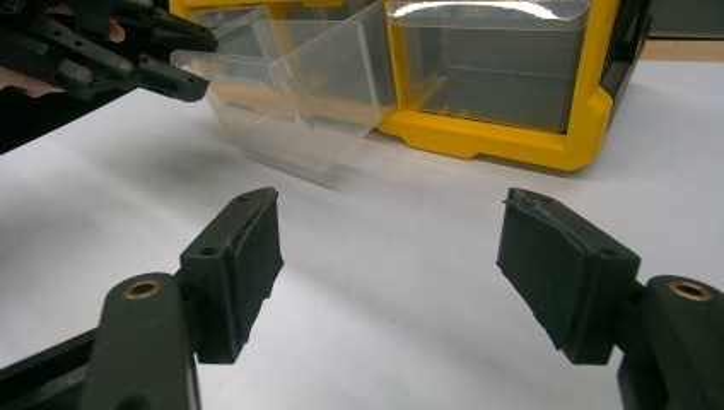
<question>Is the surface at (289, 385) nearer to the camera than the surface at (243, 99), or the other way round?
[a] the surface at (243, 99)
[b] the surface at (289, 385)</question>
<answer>[b] the surface at (289, 385)</answer>
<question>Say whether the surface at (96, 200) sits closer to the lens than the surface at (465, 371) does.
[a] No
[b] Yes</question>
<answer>[a] No</answer>
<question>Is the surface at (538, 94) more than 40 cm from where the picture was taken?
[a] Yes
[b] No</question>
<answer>[b] No</answer>
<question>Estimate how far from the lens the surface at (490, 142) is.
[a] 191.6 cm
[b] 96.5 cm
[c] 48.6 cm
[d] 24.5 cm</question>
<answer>[d] 24.5 cm</answer>
